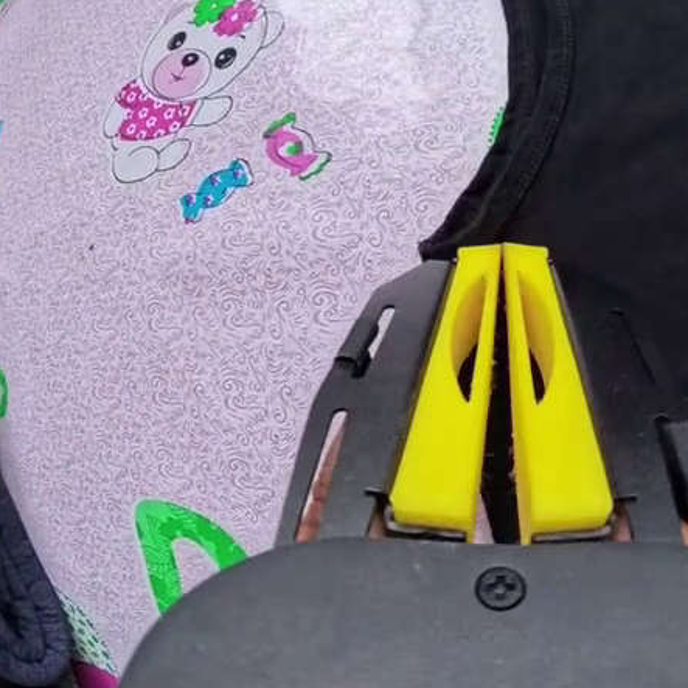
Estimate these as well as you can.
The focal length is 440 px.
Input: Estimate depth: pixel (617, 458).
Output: Approx. 6.3 cm.
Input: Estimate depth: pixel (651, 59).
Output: Approx. 17.6 cm.
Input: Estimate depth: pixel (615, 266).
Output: Approx. 19.1 cm.
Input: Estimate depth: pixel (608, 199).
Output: Approx. 19.1 cm.
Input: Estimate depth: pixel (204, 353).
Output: Approx. 27.0 cm.
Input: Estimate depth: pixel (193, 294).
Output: Approx. 27.3 cm.
